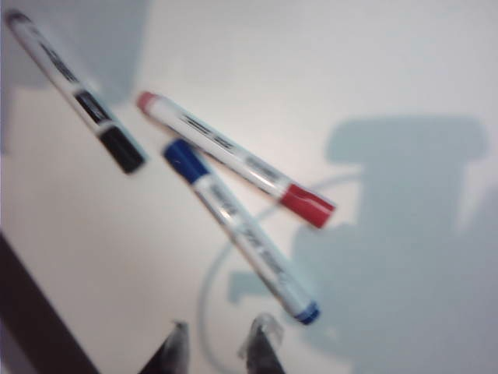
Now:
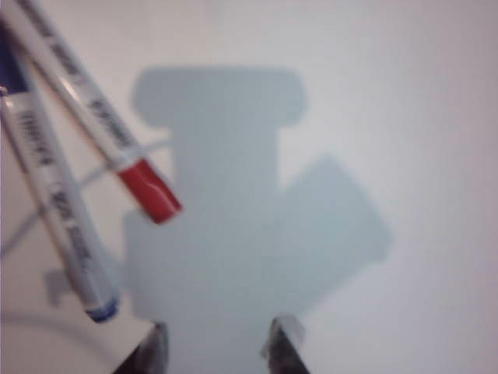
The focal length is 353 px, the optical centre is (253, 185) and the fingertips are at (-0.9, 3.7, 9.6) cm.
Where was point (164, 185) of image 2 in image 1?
[314, 196]
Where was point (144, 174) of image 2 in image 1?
[296, 193]
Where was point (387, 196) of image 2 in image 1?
out of view
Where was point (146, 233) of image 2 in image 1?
[314, 241]
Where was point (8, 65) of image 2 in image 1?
[193, 162]
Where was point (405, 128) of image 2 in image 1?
out of view
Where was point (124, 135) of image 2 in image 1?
[274, 173]
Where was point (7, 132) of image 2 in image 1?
[202, 200]
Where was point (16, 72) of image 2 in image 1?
[198, 163]
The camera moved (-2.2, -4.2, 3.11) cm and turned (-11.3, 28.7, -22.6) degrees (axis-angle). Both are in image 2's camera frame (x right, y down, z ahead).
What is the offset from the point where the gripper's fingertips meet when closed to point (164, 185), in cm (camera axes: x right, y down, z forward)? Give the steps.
Same point in image 1: (314, 196)
Lens distortion: small
With the camera's turn undone = (314, 196) rotated by (11.3, -28.7, 22.6) degrees = (141, 113)
Disparity in y = 113 - 185 = -72 px
Pixels from centre = 113 - 185 = -72 px
Depth = (focal length * move down - pixels from centre * move ahead) / disparity = (353 * (-4.2) - (-72) * 3.11) / (-72) = (-1482.6 - (-223.92)) / (-72) = -1258.68 / (-72) = 17.5 cm
Right of the camera = (x - centre x) * depth / focal length = (164 - 253) * 17.5 / 353 = -4.4 cm
Down from the camera = (y - centre y) * depth / focal length = (185 - 185) * 17.5 / 353 = 0.0 cm
Offset = (right, down, depth) - fingertips = (-4.4, 0.0, 17.5) - (-0.9, 3.7, 9.6) = (-3.5, -3.7, 7.9) cm
Would the fingertips close on that exact spot? no
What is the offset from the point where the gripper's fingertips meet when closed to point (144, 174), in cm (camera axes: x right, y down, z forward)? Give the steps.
Same point in image 1: (296, 193)
Lens distortion: small
With the camera's turn undone = (296, 193) rotated by (11.3, -28.7, 22.6) degrees = (124, 101)
Disparity in y = 101 - 174 = -73 px
Pixels from centre = 101 - 185 = -84 px
Depth = (focal length * move down - pixels from centre * move ahead) / disparity = (353 * (-4.2) - (-84) * 3.11) / (-73) = (-1482.6 - (-261.24)) / (-73) = -1221.36 / (-73) = 16.7 cm
Right of the camera = (x - centre x) * depth / focal length = (144 - 253) * 16.7 / 353 = -5.2 cm
Down from the camera = (y - centre y) * depth / focal length = (174 - 185) * 16.7 / 353 = -0.5 cm
Offset = (right, down, depth) - fingertips = (-5.2, -0.5, 16.7) - (-0.9, 3.7, 9.6) = (-4.3, -4.2, 7.1) cm
Would the fingertips close on that exact spot? no
